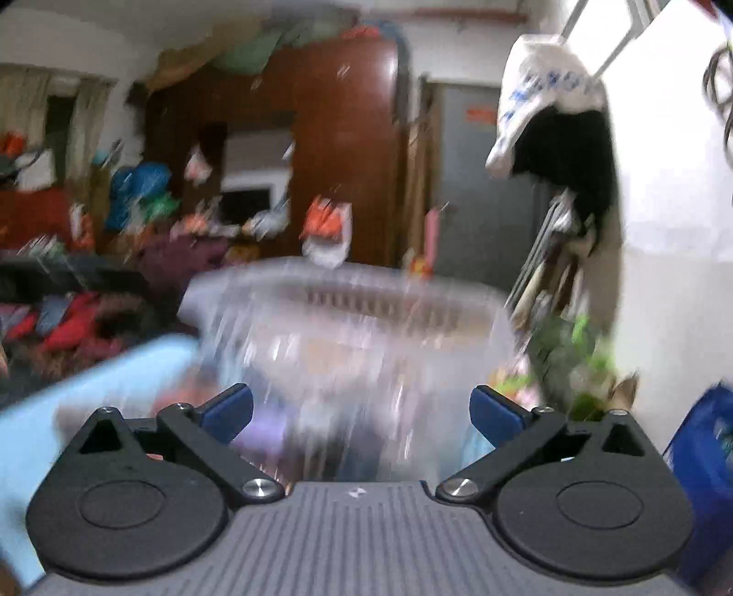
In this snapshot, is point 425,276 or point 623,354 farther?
point 425,276

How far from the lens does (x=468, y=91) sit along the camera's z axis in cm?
219.2

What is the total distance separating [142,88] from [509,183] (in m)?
3.975

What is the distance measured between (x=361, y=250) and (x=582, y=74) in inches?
71.90

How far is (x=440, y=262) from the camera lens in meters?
2.603

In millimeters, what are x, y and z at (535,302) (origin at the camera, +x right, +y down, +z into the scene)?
(850, -21, 1540)

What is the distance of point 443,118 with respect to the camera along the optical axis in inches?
90.92

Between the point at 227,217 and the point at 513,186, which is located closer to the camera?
the point at 513,186

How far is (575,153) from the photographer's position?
926 millimetres

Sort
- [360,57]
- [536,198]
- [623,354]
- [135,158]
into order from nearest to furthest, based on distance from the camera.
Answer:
[623,354] → [360,57] → [536,198] → [135,158]

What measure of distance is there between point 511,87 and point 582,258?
30.25 inches

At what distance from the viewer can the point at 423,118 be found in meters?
2.532

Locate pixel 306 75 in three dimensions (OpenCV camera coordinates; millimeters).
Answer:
(-445, -1796, 2180)

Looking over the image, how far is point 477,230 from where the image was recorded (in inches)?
97.41

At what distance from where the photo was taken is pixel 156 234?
261.1 cm

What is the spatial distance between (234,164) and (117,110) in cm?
166.5

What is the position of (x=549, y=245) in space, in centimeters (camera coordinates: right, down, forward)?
(94.5, -31.0, 152.8)

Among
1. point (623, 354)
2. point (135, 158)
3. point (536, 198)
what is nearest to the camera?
point (623, 354)

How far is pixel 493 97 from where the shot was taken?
7.063ft

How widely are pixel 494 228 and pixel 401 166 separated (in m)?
0.850

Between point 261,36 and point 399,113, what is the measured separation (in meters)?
1.460

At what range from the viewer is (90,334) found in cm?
80.9

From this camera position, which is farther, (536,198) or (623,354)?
(536,198)
